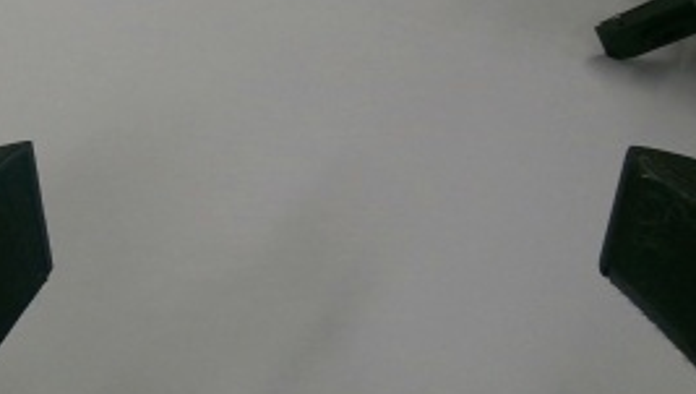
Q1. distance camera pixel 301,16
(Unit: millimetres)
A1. 289 mm.

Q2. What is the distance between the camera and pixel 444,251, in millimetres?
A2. 227 mm.

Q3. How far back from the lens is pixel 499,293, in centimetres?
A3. 22.1 cm.

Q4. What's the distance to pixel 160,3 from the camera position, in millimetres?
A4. 280 mm.

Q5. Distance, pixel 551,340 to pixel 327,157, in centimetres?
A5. 11.1 cm.

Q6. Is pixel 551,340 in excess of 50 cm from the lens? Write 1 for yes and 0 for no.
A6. 0

